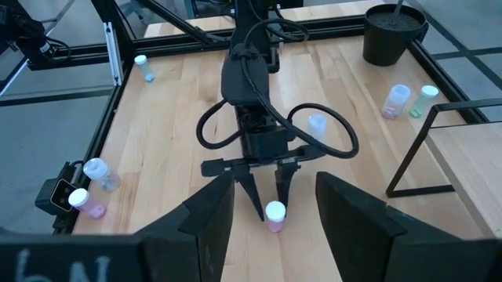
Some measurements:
Question: Turn the image a quarter turn counterclockwise. Which of the white cap at pixel (276, 208) or the white bottle at pixel (400, 93) would then be further right?
Answer: the white cap

Question: Looking from the camera, on which side of the white cap at pixel (276, 208) would you fail to find the white bottle at pixel (400, 93), right or left?
Answer: left

Question: If the wrist rolled 180 degrees so the camera is upside down, would the white bottle at pixel (400, 93) show up to the right or left of the white cap at pixel (276, 208)?
Answer: left

